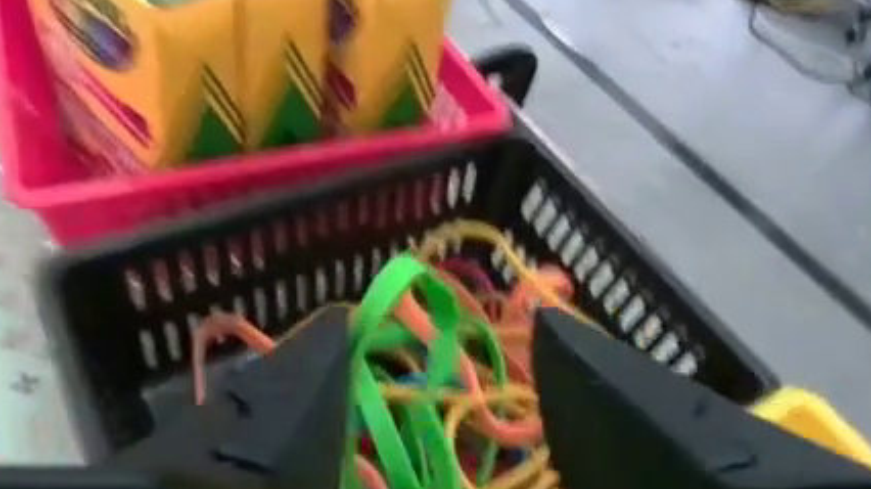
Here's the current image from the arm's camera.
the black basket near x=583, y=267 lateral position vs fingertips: 5.3 centimetres right
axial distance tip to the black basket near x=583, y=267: 9.4 centimetres
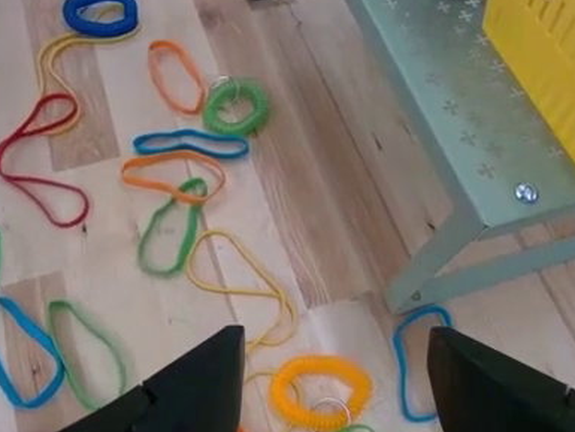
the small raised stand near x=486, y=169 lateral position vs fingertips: 6.5 centimetres right
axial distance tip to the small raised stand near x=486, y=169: 9.5 centimetres
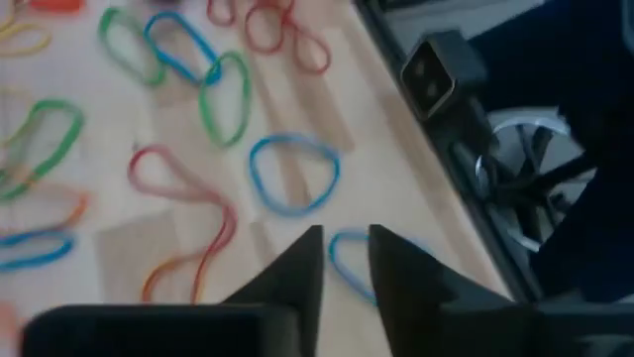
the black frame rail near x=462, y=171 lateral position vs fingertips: 9.4 centimetres right
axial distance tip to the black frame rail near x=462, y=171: 12.6 centimetres
